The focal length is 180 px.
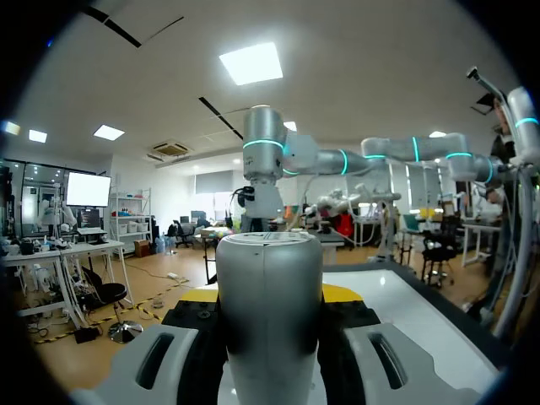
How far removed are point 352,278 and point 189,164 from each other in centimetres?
502.5

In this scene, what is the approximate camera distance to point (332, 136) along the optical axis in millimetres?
3509

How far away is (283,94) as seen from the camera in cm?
213.3

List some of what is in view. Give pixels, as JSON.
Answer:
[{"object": "probe", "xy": [270, 311]}]

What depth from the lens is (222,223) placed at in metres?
4.97

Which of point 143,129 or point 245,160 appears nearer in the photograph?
point 245,160

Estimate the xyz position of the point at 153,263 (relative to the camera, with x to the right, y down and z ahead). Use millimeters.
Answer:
(-2462, 1124, 2929)

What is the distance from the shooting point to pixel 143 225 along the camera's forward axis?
146.29 inches

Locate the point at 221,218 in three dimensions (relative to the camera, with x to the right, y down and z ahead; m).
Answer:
(-1.547, 0.273, 5.070)

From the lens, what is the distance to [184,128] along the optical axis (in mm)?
2760

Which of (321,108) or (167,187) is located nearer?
(321,108)

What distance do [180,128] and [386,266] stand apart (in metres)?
3.51

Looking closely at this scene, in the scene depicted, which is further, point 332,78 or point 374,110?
point 374,110

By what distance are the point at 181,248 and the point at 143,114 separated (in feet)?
12.61

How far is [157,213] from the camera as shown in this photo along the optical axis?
4434mm

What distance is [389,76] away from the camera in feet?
4.63

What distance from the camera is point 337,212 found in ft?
5.56

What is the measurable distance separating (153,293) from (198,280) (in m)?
0.79
